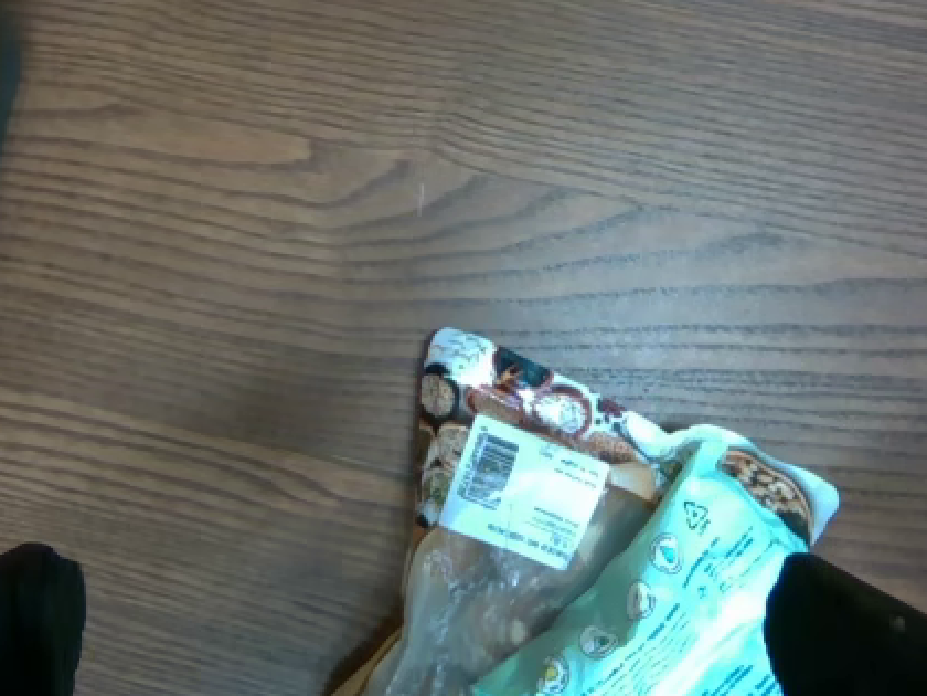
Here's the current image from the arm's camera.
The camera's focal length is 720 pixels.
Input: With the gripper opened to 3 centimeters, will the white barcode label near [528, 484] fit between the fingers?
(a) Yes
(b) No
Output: b
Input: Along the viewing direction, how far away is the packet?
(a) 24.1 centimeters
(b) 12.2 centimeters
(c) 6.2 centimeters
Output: a
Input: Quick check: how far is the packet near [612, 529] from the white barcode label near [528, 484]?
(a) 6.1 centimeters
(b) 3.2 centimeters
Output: b
